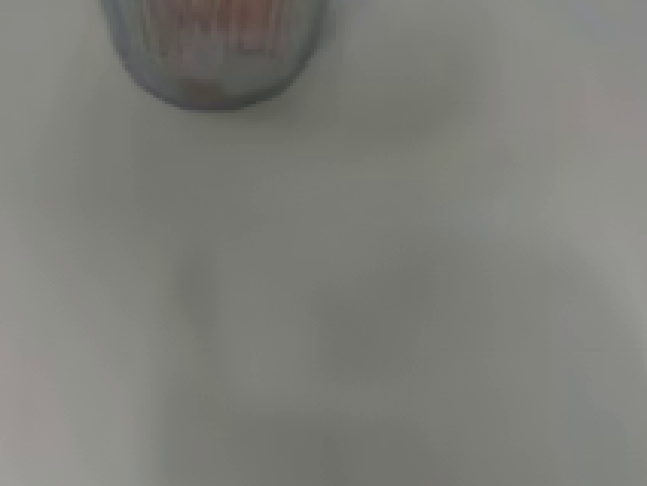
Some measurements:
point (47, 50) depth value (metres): 0.325
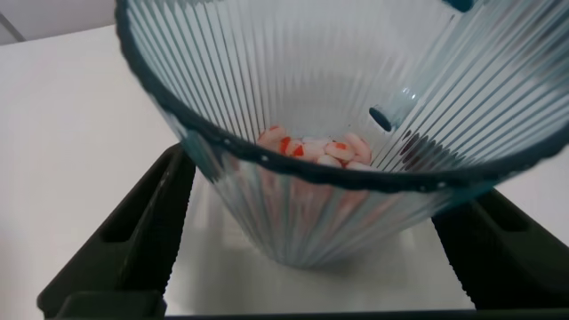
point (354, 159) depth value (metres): 0.142
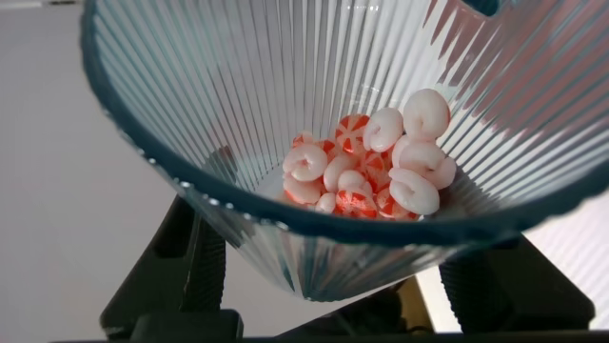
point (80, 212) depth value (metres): 0.350
